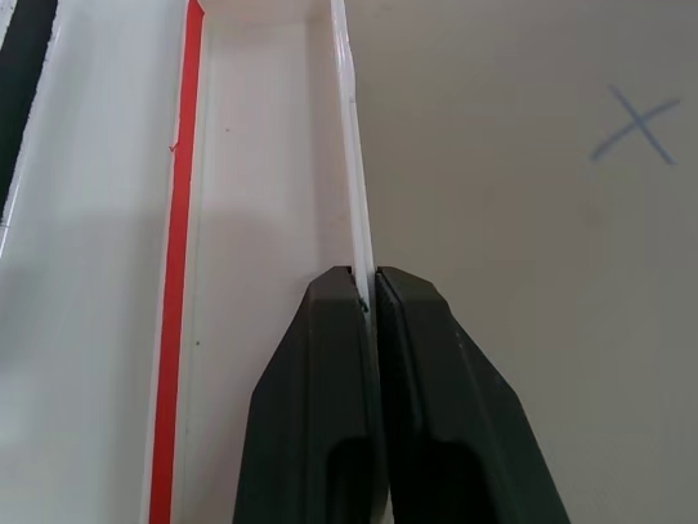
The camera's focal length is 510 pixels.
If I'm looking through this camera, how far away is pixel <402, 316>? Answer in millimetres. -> 79 mm
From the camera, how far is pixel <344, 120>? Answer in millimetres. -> 115 mm
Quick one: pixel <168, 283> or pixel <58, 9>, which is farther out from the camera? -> pixel <58, 9>
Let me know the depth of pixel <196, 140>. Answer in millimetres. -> 123 mm
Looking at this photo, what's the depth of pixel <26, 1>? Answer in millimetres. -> 121 mm
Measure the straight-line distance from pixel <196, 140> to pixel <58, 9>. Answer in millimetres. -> 63 mm
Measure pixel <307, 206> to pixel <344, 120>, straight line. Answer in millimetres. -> 21 mm
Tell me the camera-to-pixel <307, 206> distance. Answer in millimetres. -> 116 mm
